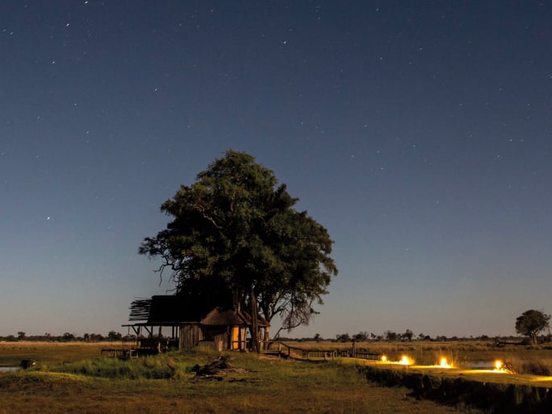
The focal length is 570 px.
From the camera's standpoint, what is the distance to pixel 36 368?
109 ft

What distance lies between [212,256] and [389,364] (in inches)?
750

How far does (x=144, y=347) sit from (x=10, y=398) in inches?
973

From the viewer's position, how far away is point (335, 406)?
59.6 ft

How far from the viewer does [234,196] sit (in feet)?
150

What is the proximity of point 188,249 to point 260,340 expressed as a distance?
479 inches

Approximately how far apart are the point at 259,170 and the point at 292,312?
13.9 meters

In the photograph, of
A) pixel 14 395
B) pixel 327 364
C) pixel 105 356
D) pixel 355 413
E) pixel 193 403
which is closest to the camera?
pixel 355 413

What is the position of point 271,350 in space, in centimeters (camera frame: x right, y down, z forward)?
(-40, 1256, 5015)

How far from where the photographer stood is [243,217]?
45.3m

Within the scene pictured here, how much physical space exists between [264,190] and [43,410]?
31.2 metres

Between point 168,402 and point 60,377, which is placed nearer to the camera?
point 168,402

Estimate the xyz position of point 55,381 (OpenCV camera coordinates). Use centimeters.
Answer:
(-1051, 830, 2718)

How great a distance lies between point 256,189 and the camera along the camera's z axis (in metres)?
48.1

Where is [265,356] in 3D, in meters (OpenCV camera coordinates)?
(-0.83, 11.26, 43.02)

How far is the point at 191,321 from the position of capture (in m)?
47.3

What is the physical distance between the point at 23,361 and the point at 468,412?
3730 centimetres

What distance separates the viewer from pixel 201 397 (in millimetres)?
21658

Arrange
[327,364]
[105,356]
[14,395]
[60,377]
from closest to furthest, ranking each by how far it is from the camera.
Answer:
[14,395] → [60,377] → [327,364] → [105,356]

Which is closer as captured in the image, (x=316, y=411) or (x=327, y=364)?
(x=316, y=411)

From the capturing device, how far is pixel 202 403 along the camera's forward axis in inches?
771

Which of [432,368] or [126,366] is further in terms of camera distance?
[126,366]

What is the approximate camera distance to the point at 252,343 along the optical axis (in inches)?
1857
